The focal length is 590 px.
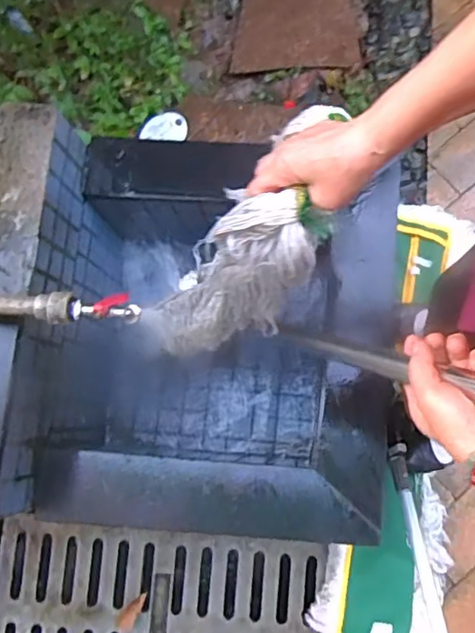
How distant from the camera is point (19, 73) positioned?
1404 mm

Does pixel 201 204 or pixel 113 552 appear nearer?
pixel 201 204

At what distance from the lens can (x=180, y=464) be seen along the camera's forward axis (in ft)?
3.112

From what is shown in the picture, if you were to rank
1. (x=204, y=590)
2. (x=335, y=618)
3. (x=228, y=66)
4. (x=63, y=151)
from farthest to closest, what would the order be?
(x=228, y=66)
(x=204, y=590)
(x=335, y=618)
(x=63, y=151)

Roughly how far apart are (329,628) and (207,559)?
27.7cm

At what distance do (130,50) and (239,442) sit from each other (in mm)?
958

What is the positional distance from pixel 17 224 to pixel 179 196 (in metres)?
0.265

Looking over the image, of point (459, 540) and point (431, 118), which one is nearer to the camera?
point (431, 118)

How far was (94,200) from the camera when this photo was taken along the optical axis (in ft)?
3.408

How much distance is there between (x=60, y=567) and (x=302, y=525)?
59.9 centimetres

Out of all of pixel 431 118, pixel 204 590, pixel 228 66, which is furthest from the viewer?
pixel 228 66

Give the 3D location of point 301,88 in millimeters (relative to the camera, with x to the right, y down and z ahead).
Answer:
(156, -546, 1394)

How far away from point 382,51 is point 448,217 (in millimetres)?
454

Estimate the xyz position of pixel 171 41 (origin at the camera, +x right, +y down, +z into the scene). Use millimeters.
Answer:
(-151, -643, 1381)

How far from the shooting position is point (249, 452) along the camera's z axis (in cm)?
120.1

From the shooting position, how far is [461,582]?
3.701 feet

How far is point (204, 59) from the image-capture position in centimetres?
142.1

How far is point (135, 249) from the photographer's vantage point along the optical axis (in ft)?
4.107

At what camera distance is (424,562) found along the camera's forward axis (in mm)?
1113

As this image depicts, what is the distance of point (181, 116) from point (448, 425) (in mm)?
1157

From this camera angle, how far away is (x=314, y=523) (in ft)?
2.907

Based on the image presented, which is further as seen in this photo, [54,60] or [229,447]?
[54,60]

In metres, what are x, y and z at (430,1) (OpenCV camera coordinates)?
(0.473, -0.771, 1.395)
